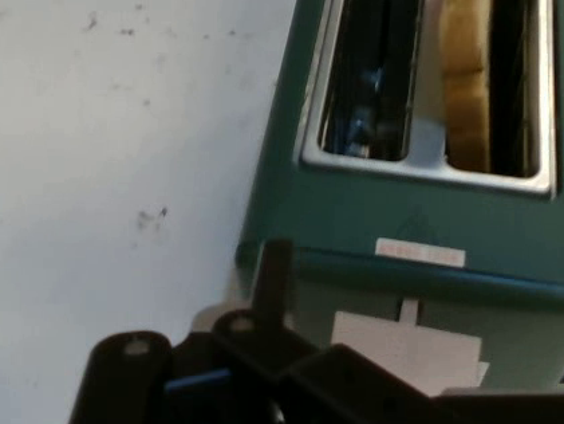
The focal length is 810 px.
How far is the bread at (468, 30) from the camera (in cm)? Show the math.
True span ≈ 1.8 cm
Edges: (439, 29), (489, 31)
Span in pixels = √((489 - 439)² + (31 - 29)²) = 50 px
Distance from the camera = focal length × true span / span in pixels = 810 × 1.8 / 50 = 29.2 cm
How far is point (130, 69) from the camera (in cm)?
54.6
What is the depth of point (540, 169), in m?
0.303
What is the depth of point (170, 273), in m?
0.460
